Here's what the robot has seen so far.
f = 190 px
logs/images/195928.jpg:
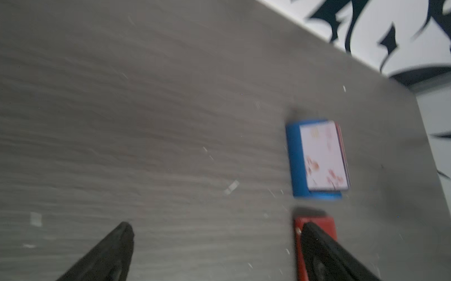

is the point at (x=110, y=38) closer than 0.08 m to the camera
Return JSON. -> {"answer": false}
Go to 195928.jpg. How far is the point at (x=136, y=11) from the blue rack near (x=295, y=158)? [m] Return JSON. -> {"answer_m": 0.297}
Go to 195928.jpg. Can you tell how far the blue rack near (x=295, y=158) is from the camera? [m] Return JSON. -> {"answer_m": 0.294}
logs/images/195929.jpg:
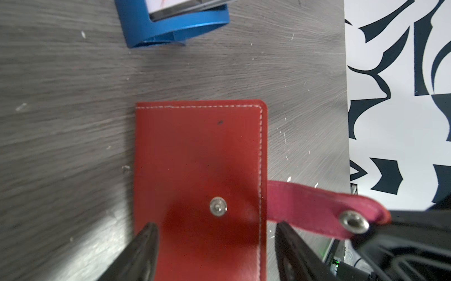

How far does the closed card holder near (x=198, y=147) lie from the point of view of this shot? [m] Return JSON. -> {"answer_m": 0.100}
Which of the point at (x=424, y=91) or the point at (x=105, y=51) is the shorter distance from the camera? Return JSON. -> {"answer": "point at (x=105, y=51)"}
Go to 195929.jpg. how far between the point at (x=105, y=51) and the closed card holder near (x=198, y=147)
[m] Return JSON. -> {"answer_m": 0.071}
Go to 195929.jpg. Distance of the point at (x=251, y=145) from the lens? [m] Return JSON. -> {"answer_m": 0.096}
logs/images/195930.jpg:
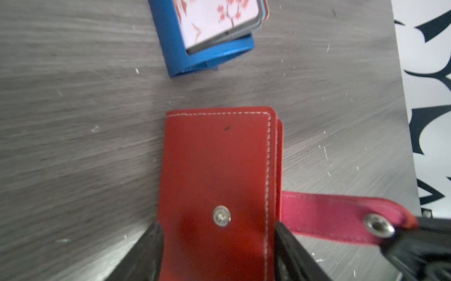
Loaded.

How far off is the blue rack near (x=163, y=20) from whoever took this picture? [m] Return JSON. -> {"answer_m": 0.116}
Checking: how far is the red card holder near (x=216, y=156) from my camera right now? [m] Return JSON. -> {"answer_m": 0.102}
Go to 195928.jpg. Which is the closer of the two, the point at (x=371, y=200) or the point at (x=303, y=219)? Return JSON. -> {"answer": "point at (x=303, y=219)"}
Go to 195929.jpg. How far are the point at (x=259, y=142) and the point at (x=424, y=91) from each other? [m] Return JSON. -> {"answer_m": 0.624}
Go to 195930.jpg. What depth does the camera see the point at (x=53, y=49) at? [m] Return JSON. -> {"answer_m": 0.091}
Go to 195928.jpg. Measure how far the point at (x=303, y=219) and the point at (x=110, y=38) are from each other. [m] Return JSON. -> {"answer_m": 0.340}
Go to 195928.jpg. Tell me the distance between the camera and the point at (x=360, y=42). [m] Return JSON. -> {"answer_m": 0.505}
